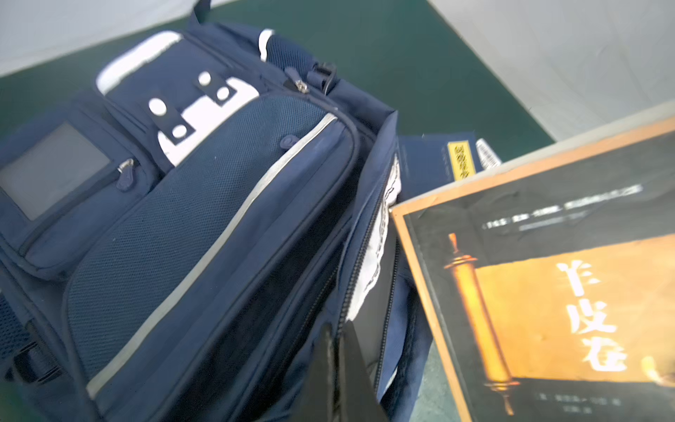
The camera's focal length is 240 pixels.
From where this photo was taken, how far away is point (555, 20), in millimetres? 387 millimetres
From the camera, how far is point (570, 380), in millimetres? 125 millimetres
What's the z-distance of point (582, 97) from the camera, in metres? 0.408 metres
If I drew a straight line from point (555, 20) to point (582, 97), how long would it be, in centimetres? 13.1 centimetres
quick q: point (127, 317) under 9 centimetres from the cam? No
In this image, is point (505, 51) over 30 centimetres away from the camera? Yes
